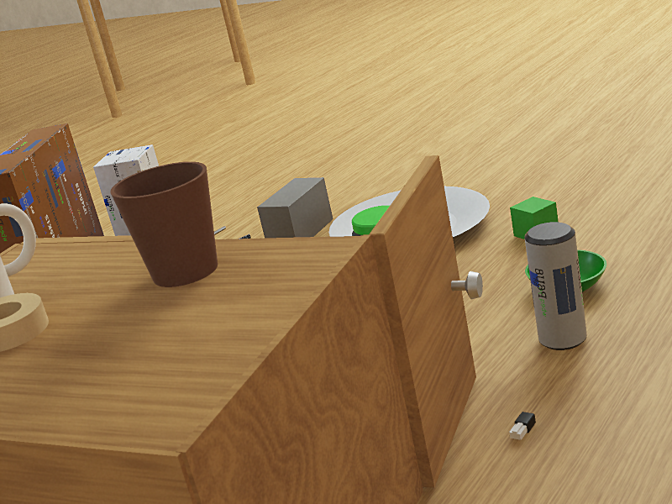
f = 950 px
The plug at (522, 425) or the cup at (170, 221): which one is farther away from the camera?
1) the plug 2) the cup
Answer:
1) the plug
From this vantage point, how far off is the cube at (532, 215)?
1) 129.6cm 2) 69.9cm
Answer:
1) 129.6cm
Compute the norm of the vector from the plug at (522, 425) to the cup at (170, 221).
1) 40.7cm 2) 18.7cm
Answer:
1) 40.7cm
